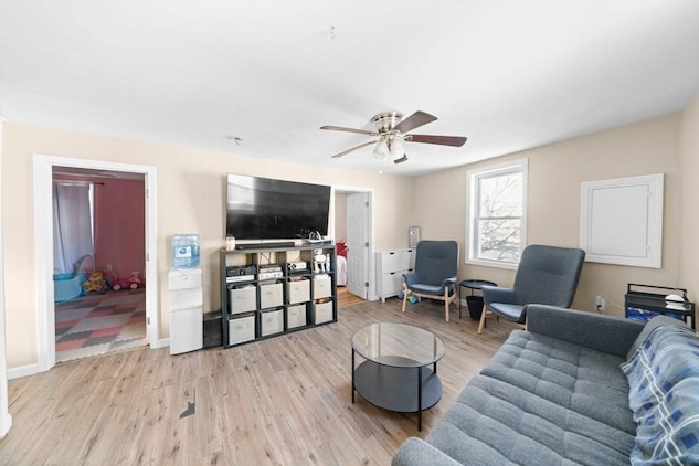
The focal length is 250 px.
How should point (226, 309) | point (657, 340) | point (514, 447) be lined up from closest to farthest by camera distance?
1. point (514, 447)
2. point (657, 340)
3. point (226, 309)

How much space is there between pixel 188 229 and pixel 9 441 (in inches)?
76.7

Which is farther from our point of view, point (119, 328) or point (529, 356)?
point (119, 328)

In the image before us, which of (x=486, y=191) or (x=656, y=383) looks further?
(x=486, y=191)

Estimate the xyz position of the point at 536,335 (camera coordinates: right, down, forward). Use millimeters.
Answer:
(1505, 821, 1984)

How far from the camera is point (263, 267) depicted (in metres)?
3.15

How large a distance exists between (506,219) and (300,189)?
3.01 m

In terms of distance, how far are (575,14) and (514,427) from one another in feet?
6.34

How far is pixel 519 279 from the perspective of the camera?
3.06 m

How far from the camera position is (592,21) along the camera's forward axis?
1.18m

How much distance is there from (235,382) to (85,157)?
8.68 feet

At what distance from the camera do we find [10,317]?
87.7 inches

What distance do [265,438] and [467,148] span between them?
11.3ft

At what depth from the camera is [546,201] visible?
308 cm

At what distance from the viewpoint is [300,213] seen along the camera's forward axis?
3.48 metres

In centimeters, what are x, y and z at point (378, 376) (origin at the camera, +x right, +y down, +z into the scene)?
(24, 118, 204)

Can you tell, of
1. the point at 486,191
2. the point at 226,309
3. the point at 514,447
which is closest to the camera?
the point at 514,447

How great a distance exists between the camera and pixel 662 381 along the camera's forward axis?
1089 mm

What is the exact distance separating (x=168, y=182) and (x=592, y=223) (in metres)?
4.78

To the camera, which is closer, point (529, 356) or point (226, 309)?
point (529, 356)

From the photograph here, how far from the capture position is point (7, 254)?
2194mm

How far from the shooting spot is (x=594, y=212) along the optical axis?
2696 millimetres

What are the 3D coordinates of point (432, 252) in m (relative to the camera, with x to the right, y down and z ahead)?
(1.39, 0.32, 4.12)
